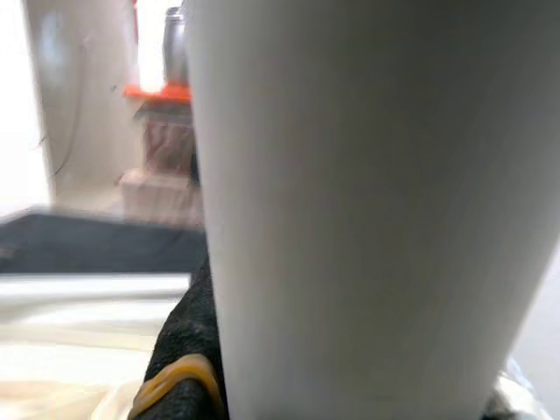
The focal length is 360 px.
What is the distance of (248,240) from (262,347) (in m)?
0.021

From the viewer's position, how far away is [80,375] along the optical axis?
0.907 ft

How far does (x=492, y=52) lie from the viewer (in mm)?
36

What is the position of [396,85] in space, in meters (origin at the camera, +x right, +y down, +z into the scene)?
(0.013, -0.013, 0.038)

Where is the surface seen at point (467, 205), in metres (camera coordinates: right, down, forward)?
(0.023, 0.000, 0.043)

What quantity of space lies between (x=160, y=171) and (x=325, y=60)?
2.946 ft

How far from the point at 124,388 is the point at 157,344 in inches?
10.05

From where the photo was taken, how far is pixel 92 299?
12.89 inches

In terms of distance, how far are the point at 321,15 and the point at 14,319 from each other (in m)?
0.370

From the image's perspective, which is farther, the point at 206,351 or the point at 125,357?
the point at 125,357

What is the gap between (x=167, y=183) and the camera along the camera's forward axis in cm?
87.5

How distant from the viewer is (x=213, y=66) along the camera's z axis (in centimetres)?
4.7

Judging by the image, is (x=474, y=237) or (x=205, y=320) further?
(x=205, y=320)

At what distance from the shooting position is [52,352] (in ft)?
0.948

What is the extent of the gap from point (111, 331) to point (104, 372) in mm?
32

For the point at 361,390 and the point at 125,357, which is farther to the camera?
the point at 125,357

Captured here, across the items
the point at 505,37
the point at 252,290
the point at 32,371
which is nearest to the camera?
the point at 505,37

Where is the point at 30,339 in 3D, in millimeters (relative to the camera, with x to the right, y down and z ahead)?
(-204, 114, 293)

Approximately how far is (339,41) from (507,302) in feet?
0.147

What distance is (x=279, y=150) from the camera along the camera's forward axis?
4.5 centimetres

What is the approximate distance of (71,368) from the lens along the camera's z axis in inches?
11.04

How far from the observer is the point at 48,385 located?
269mm

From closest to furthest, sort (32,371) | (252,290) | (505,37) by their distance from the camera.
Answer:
(505,37), (252,290), (32,371)
